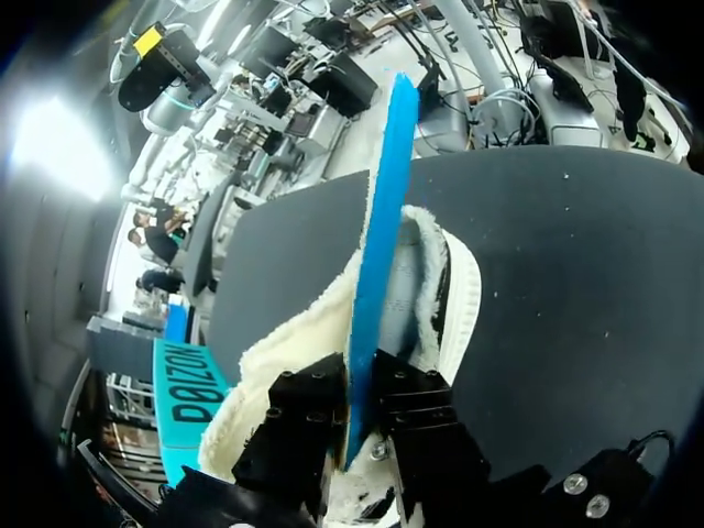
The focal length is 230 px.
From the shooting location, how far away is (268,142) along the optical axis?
194.5cm

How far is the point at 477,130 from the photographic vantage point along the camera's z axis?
0.668 m

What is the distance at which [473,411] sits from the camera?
4.61 inches

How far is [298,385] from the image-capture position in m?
0.077

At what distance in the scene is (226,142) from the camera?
8.893 feet

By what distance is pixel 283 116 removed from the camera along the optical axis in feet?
5.748

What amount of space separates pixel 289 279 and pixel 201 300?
43.05 inches

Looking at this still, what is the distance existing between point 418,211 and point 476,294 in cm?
6.4

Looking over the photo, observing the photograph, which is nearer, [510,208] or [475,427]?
[475,427]

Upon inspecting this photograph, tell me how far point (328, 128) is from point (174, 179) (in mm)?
1907

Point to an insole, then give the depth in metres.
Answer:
(380,242), 0.077 metres

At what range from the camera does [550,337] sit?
10.0 cm

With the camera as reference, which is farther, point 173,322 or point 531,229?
point 173,322

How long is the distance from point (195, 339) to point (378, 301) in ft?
4.487

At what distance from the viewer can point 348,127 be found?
5.808 feet

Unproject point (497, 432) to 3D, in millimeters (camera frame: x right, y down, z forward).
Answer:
(88, 103, 101)

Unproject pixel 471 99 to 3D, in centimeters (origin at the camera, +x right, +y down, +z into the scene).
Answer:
(57.6, -87.3, 84.3)

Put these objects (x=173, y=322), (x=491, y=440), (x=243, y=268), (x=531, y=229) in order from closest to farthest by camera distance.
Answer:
1. (x=491, y=440)
2. (x=531, y=229)
3. (x=243, y=268)
4. (x=173, y=322)
